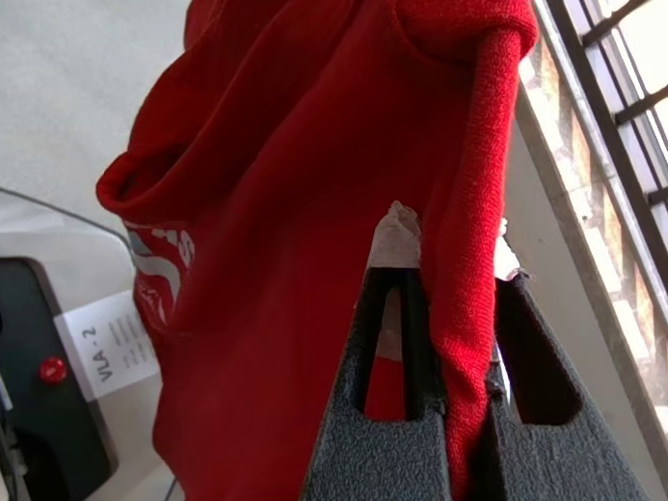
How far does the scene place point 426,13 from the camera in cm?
11.9

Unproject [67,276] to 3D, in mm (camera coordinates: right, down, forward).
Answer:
(-291, 28, 715)

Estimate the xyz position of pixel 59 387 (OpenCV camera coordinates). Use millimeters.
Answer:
(-289, 146, 687)

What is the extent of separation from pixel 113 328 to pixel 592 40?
74.5 centimetres

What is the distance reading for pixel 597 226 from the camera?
0.86m

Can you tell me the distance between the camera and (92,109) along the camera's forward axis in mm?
991

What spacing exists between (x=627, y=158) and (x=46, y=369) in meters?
0.78

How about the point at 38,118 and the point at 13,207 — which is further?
the point at 38,118

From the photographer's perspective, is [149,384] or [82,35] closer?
[149,384]

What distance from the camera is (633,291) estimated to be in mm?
853

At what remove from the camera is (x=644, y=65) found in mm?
859

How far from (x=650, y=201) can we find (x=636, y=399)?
0.29m

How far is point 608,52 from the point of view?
0.88 meters

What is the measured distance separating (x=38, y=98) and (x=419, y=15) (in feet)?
3.22

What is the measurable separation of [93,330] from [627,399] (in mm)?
742

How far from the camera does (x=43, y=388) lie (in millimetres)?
683

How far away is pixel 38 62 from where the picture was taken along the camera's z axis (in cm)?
98.4

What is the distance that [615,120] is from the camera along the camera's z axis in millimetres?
863

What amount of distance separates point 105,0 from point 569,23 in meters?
0.73

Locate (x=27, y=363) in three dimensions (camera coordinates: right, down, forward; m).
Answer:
(-0.321, 0.120, 0.687)
